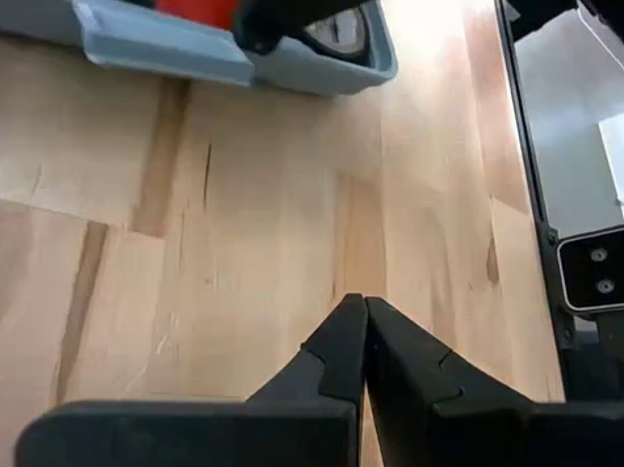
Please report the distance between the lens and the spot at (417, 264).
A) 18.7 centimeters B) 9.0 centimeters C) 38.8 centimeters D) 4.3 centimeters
A)
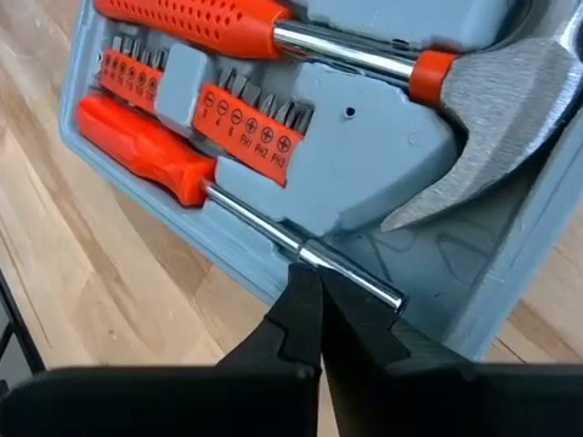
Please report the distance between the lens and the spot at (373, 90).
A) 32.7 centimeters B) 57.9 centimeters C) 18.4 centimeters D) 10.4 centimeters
D)
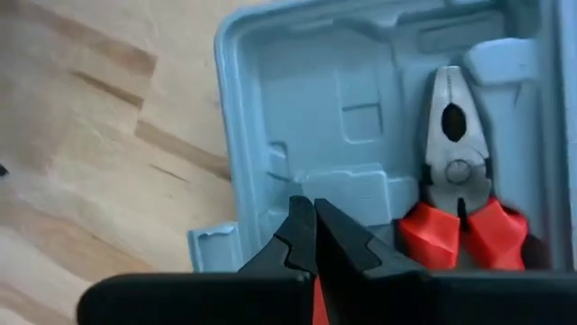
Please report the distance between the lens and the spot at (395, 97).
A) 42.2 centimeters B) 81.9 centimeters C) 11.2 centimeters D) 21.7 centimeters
C)
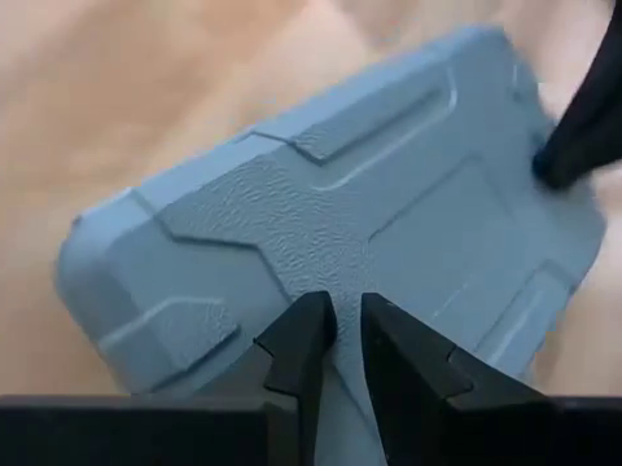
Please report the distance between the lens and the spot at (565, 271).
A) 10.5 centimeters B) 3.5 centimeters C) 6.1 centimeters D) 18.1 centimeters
D)
